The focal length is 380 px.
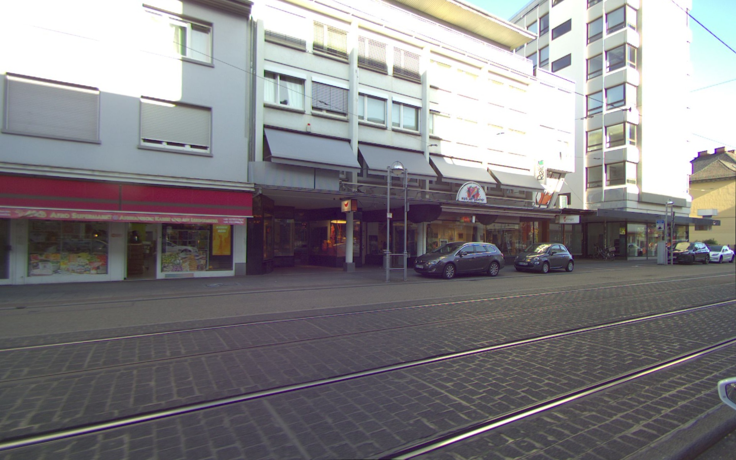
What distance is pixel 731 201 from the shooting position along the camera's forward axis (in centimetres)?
4448

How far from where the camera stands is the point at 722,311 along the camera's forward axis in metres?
7.69

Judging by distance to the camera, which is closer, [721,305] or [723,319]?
[723,319]

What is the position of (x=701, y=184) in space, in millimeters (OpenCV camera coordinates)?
(40774, -5717, 46583)

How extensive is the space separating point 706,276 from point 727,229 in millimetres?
41418

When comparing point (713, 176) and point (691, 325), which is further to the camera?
point (713, 176)

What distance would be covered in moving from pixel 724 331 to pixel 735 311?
2.46 m

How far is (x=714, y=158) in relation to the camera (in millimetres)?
56327

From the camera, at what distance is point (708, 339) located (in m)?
5.56

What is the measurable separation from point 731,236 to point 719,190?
543 centimetres

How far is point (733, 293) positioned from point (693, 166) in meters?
64.0

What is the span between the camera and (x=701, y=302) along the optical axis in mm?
9022

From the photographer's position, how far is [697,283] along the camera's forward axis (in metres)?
12.9

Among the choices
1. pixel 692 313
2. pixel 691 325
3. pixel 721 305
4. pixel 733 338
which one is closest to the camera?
pixel 733 338

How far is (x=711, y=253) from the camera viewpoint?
3042cm

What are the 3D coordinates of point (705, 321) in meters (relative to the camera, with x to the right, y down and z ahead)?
(6.06, 1.54, 6.84)

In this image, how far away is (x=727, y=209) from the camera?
44765mm

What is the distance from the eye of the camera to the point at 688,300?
29.8 ft

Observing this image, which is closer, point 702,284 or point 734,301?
point 734,301

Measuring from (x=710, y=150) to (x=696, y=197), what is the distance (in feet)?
60.7

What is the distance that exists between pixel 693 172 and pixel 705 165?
1.61m

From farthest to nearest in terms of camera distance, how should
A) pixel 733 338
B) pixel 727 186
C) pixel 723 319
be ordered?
pixel 727 186, pixel 723 319, pixel 733 338

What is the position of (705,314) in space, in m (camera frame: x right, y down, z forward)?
(6.56, 1.55, 7.40)
